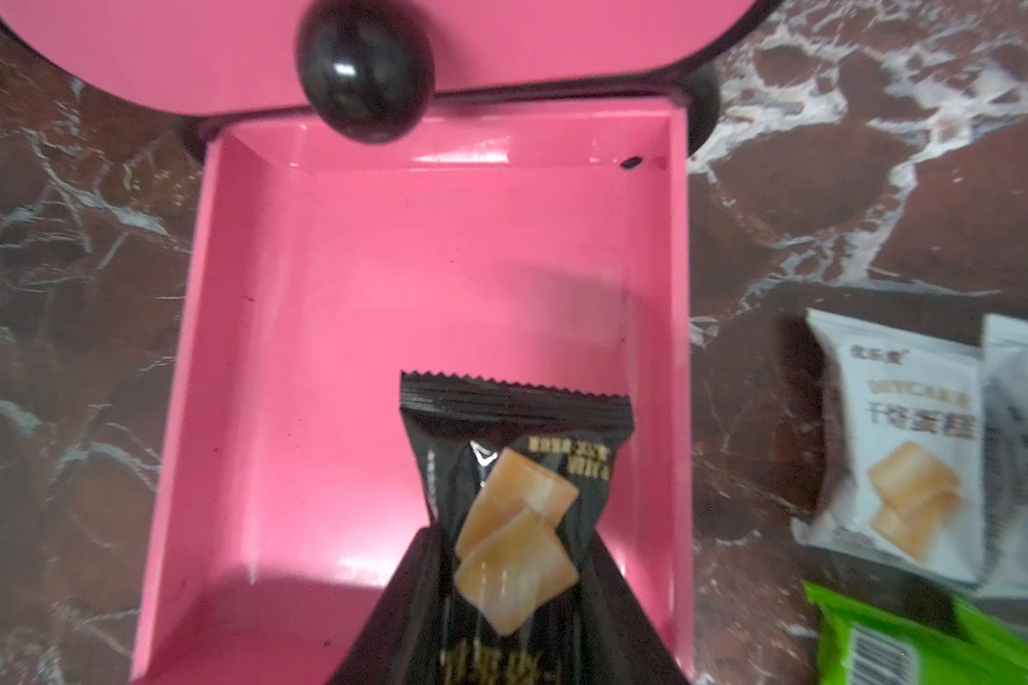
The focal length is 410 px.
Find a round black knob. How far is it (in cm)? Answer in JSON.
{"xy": [362, 50], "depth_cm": 8.4}
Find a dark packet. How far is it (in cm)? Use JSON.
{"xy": [500, 607], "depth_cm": 7.3}
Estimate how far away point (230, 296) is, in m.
0.158
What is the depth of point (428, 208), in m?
0.174
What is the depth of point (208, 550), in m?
0.150
